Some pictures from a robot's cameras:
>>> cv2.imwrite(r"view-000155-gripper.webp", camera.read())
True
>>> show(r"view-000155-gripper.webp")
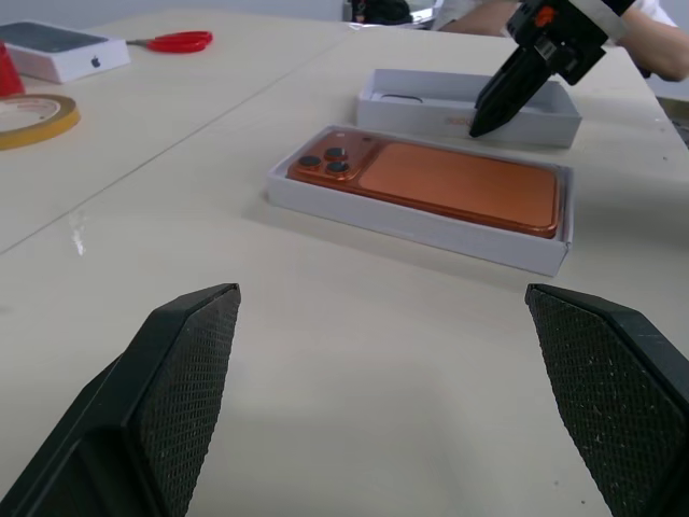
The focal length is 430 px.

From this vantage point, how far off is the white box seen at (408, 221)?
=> The depth of the white box seen at (408, 221) is 0.235 m.
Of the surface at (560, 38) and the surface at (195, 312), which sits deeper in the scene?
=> Comparing the surface at (560, 38) with the surface at (195, 312), the object at greater depth is the surface at (560, 38).
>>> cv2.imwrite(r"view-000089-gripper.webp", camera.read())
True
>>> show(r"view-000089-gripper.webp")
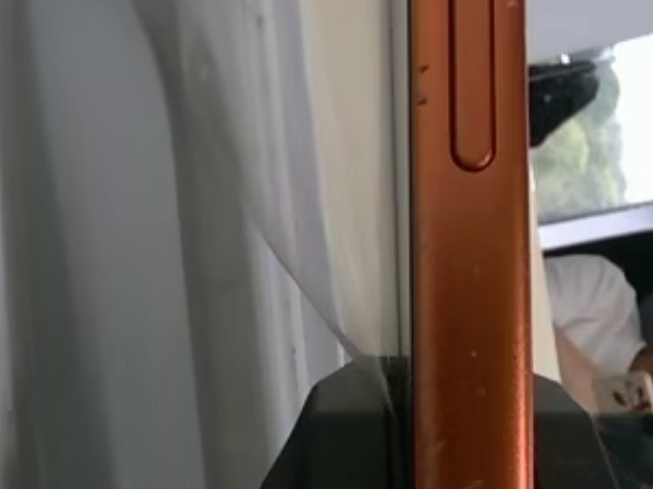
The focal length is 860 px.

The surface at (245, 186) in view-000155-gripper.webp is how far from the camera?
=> From where the picture was taken, the surface at (245, 186) in view-000155-gripper.webp is about 0.287 m away.
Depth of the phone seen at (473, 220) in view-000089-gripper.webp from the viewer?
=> As far as I can tell, the phone seen at (473, 220) in view-000089-gripper.webp is 0.066 m from the camera.
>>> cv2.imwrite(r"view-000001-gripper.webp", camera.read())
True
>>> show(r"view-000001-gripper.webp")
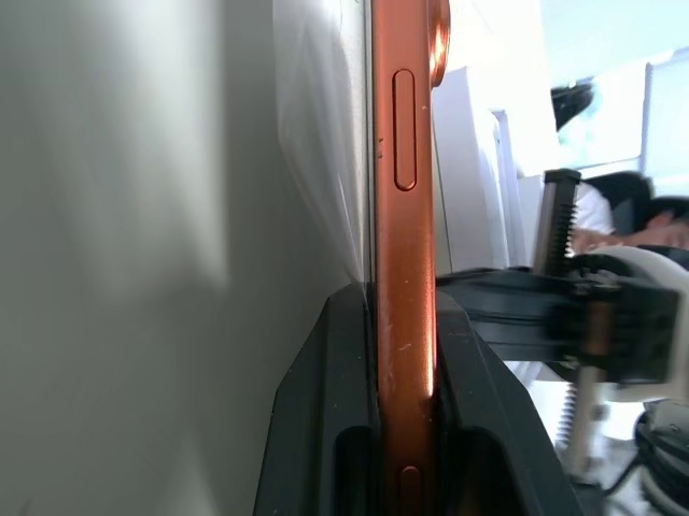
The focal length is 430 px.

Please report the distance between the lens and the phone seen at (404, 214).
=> The distance between the lens and the phone seen at (404, 214) is 0.065 m.
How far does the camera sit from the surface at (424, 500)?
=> The estimated depth of the surface at (424, 500) from the camera is 0.063 m.
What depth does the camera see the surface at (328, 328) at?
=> As far as I can tell, the surface at (328, 328) is 0.075 m from the camera.
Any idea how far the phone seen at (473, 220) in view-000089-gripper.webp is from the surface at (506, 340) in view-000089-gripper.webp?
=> The direct distance between the phone seen at (473, 220) in view-000089-gripper.webp and the surface at (506, 340) in view-000089-gripper.webp works out to 0.010 m.
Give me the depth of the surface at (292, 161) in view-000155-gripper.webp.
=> The image puts the surface at (292, 161) in view-000155-gripper.webp at a depth of 0.275 m.
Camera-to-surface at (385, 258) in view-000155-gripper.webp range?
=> From the lens, the surface at (385, 258) in view-000155-gripper.webp is about 0.229 m away.
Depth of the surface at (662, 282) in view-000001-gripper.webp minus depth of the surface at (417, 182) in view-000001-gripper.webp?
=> Along the optical axis, the surface at (662, 282) in view-000001-gripper.webp is offset behind the surface at (417, 182) in view-000001-gripper.webp by 0.082 m.
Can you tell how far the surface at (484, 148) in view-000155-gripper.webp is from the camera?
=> The estimated depth of the surface at (484, 148) in view-000155-gripper.webp from the camera is 0.342 m.
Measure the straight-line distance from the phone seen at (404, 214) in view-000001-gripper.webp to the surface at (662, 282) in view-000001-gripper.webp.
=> The direct distance between the phone seen at (404, 214) in view-000001-gripper.webp and the surface at (662, 282) in view-000001-gripper.webp works out to 0.133 m.
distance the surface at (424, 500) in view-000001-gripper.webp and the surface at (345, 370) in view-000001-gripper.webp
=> As the crow flies, the surface at (424, 500) in view-000001-gripper.webp to the surface at (345, 370) in view-000001-gripper.webp is 0.023 m.
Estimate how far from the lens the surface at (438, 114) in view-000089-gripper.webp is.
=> From the lens, the surface at (438, 114) in view-000089-gripper.webp is about 0.066 m away.
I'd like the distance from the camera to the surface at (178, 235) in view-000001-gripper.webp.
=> The distance between the lens and the surface at (178, 235) in view-000001-gripper.webp is 0.085 m.
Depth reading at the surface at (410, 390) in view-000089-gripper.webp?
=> From where the picture was taken, the surface at (410, 390) in view-000089-gripper.webp is about 0.064 m away.
